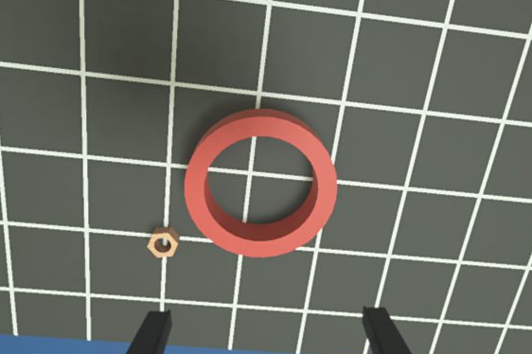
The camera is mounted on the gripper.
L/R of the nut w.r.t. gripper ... Left.
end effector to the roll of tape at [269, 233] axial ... 0.136 m.
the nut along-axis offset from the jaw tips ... 0.144 m.
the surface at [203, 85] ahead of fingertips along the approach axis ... 0.147 m.
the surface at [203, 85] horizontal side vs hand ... Left.
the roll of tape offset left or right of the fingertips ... Right: 0.003 m.
